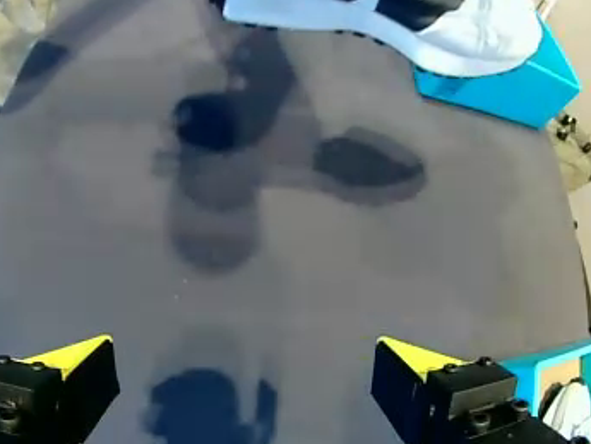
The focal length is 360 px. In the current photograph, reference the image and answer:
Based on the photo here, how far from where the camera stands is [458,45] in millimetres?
229

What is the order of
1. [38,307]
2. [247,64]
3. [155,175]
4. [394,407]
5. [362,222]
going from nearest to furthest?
[394,407] < [38,307] < [155,175] < [362,222] < [247,64]

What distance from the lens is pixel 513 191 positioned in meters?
0.514

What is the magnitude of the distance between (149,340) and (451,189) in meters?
0.435

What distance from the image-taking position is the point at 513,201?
507mm

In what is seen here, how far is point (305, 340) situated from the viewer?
0.374 metres

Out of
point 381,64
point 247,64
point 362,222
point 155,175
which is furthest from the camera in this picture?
point 381,64

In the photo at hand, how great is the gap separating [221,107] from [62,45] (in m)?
0.303

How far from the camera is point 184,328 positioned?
35.1 centimetres

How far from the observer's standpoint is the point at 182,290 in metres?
0.363

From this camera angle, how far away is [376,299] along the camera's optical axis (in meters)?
0.406

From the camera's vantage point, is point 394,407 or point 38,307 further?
point 38,307

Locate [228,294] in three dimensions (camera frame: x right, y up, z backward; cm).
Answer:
(-7.0, -7.7, -37.4)

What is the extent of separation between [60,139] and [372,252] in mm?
422

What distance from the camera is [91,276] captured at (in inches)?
13.57

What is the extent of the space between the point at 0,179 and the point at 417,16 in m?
0.497

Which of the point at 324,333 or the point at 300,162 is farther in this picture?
the point at 300,162

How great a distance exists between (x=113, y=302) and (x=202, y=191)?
163mm

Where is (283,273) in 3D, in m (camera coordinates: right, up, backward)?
(-0.013, -0.056, -0.393)

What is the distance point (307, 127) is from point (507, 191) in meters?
0.341

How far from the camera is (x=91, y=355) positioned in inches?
3.50

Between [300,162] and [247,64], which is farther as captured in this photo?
[247,64]

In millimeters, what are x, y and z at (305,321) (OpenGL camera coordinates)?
(13, -107, -381)
